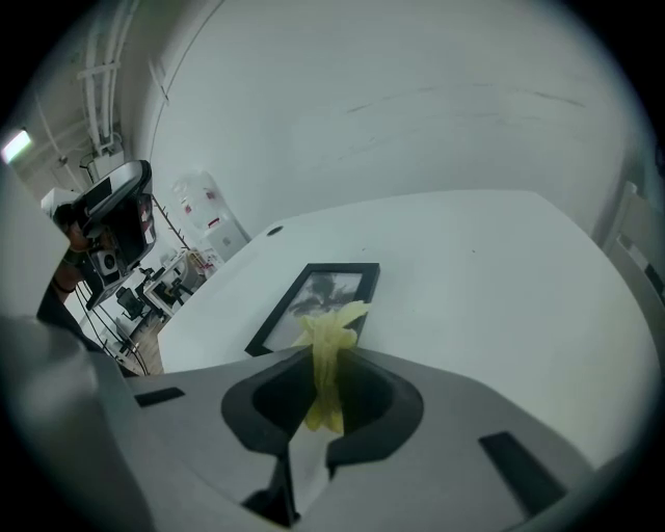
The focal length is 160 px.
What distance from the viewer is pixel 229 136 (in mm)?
677

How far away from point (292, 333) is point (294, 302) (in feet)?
0.143

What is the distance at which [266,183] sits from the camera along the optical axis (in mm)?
832

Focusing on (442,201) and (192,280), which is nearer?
(442,201)

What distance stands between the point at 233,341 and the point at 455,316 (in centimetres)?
27.7

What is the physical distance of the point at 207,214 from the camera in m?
1.025

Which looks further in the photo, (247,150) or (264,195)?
(264,195)

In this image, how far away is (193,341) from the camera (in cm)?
22.5

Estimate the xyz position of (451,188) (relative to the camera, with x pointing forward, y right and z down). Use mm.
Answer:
(487, 476, -308)

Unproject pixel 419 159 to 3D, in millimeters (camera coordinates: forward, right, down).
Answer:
(474, 335, -404)

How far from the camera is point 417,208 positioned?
11.93 inches

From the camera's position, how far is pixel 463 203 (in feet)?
0.845

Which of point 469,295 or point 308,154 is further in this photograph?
point 308,154

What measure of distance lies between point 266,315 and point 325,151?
2.286ft

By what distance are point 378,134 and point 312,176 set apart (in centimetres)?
35.8

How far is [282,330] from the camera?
172 millimetres

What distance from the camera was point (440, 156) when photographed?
0.432 metres
